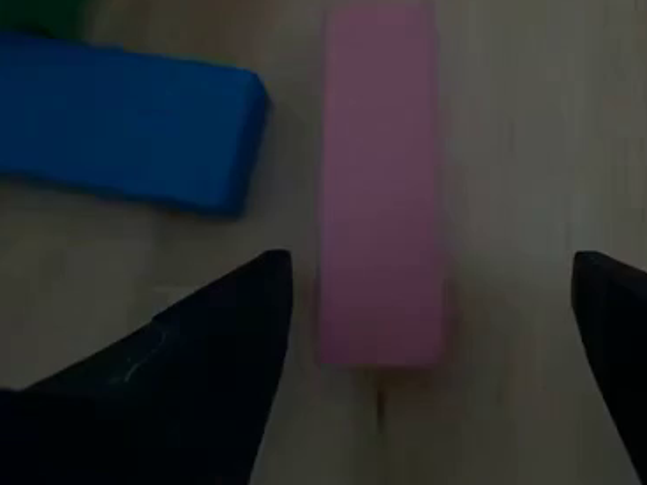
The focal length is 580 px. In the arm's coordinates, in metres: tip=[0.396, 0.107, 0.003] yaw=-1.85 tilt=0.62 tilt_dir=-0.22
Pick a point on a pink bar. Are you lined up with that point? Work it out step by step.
Pink bar: pixel (381, 182)
Spot straight below the gripper: (437, 272)
Gap right in the picture ≈ -0.010 m
Gap up in the picture ≈ 0.017 m
Picture right, in the arm's axes = (cos(yaw), sin(yaw)) = (cos(-1.85), sin(-1.85)) = (-0.276, -0.961)
Picture up, in the arm's axes = (-sin(yaw), cos(yaw)) = (0.961, -0.276)
Move = gap right · picture right + gap up · picture up = -0.010 · (-0.276, -0.961) + 0.017 · (0.961, -0.276) = (0.019, 0.005) m
Goal = tip + move = (0.396, 0.107) + (0.019, 0.005) = (0.415, 0.112) m
Length of the move = √(0.019² + 0.005²) = 0.01965 m
Lined up (within 0.02 m)? 0.01965 < 0.02, so yes
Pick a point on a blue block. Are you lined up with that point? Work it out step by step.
Blue block: pixel (104, 120)
Spot straight below the gripper: (437, 272)
Gap right in the picture ≈ -0.066 m
Gap up in the picture ≈ 0.030 m
Picture right, in the arm's axes = (cos(yaw), sin(yaw)) = (cos(-1.85), sin(-1.85)) = (-0.276, -0.961)
Picture up, in the arm's axes = (-sin(yaw), cos(yaw)) = (0.961, -0.276)
Move = gap right · picture right + gap up · picture up = -0.066 · (-0.276, -0.961) + 0.030 · (0.961, -0.276) = (0.047, 0.055) m
Goal = tip + move = (0.396, 0.107) + (0.047, 0.055) = (0.443, 0.162) m
Length of the move = √(0.047² + 0.055²) = 0.072 m
Lined up (within 0.02 m)? 0.072 ≥ 0.02, so no
